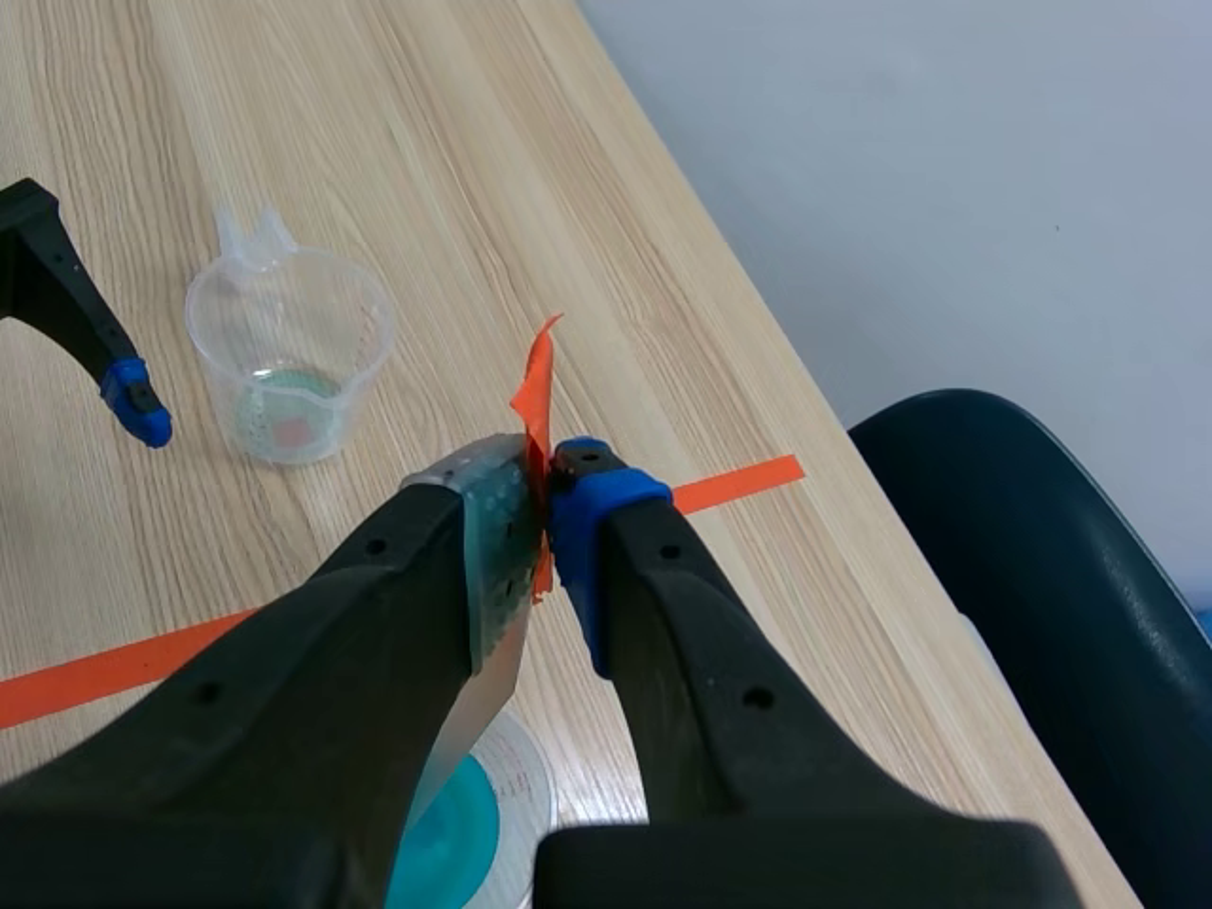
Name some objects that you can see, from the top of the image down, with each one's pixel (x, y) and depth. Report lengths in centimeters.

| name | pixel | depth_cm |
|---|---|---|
| clear plastic measuring cup | [290, 339] | 44.1 |
| dark green chair | [1106, 661] | 50.6 |
| orange tape strip | [33, 695] | 30.9 |
| teal round container | [442, 862] | 32.1 |

